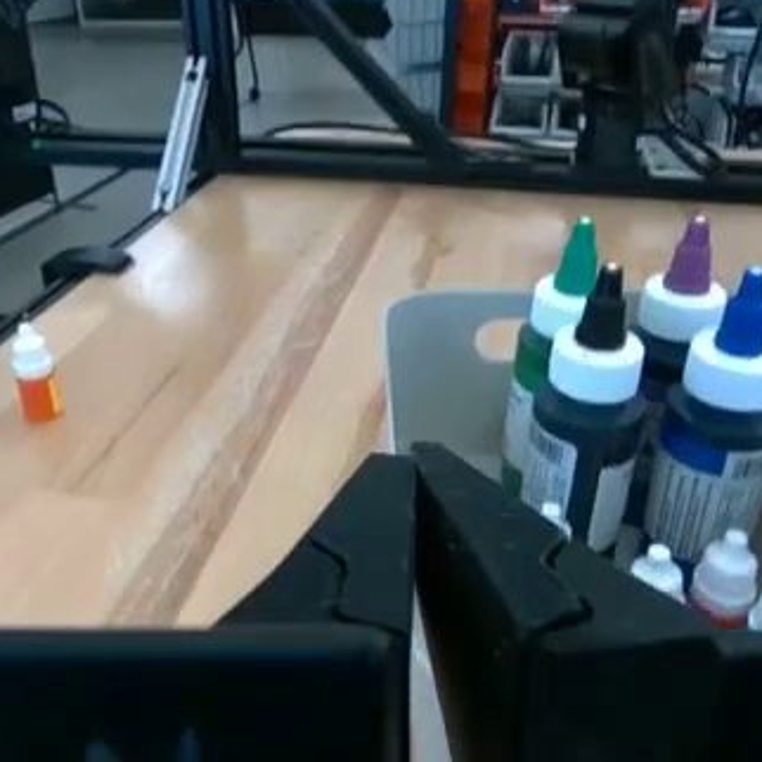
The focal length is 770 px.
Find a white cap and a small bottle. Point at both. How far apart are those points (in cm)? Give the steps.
White cap: at (722, 592), depth ≈ 22.6 cm
Small bottle: at (29, 349), depth ≈ 36.4 cm
Gap in the image plane ≈ 27.0 cm
Depth gap = 36.4 - 22.6 = 13.8 cm
Total distance = √(gap in the image plane² + depth gap²) = √(27.0² + 13.8²) = 30.3 cm
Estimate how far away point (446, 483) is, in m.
0.09
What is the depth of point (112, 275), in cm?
53.0
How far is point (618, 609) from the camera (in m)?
0.06
